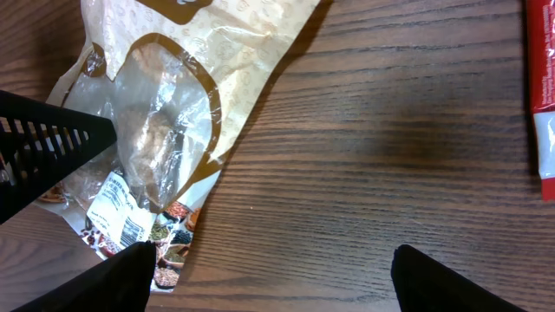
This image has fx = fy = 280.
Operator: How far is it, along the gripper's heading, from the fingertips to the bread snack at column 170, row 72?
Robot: 8.4 centimetres
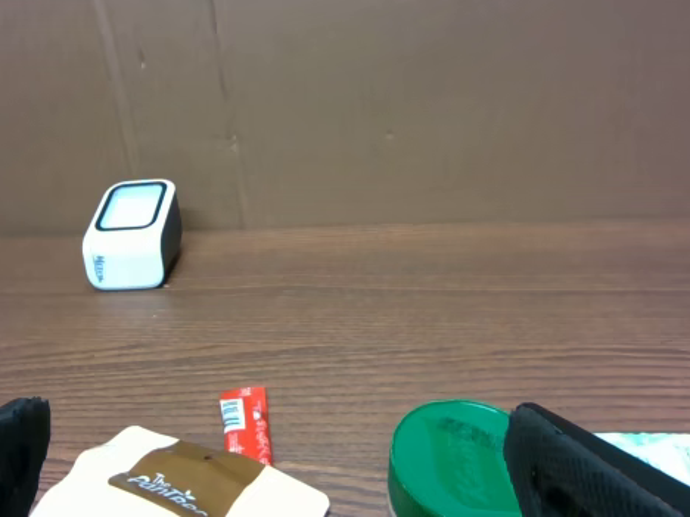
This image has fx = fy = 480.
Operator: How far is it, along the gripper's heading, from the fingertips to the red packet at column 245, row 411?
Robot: 18.7 centimetres
